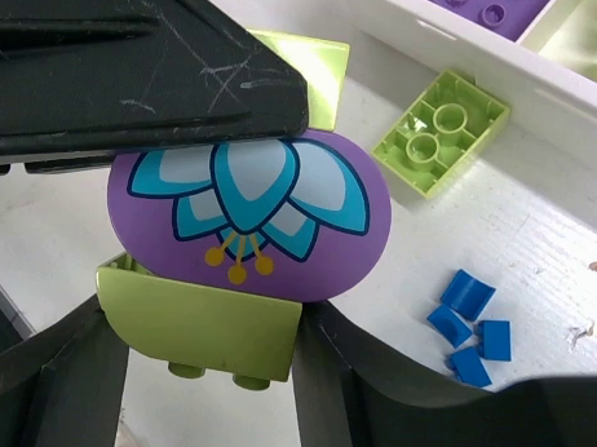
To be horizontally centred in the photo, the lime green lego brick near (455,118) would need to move left.
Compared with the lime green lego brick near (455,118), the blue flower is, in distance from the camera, closer.
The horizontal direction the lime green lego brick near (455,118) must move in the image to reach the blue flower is left.
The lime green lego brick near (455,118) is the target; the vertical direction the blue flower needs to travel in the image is up.
